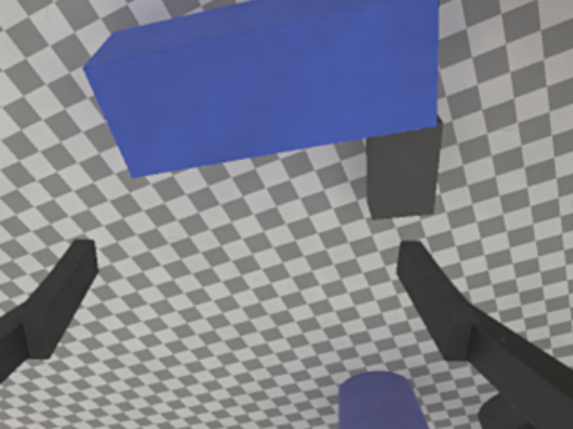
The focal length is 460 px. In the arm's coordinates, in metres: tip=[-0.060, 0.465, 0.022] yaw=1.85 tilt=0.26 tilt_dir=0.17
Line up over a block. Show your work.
Block: pixel (403, 172)
Going straight down, the gripper lands at: (252, 137)
Error right in the picture ≈ 0.081 m
Error up in the picture ≈ -0.038 m
Picture right, in the arm's axes = (cos(yaw), sin(yaw)) = (cos(1.85), sin(1.85)) = (-0.276, 0.961)
Picture up, in the arm's axes = (-sin(yaw), cos(yaw)) = (-0.961, -0.276)
Move = error right · picture right + error up · picture up = 0.081 · (-0.276, 0.961) + (-0.038) · (-0.961, -0.276) = (0.014, 0.088) m
New position = tip + move = (-0.060, 0.465) + (0.014, 0.088) = (-0.046, 0.553) m
Length of the move = √(0.014² + 0.088²) = 0.089 m
Lined up before the move (within 0.02 m)? 0.089 ≥ 0.02, so no
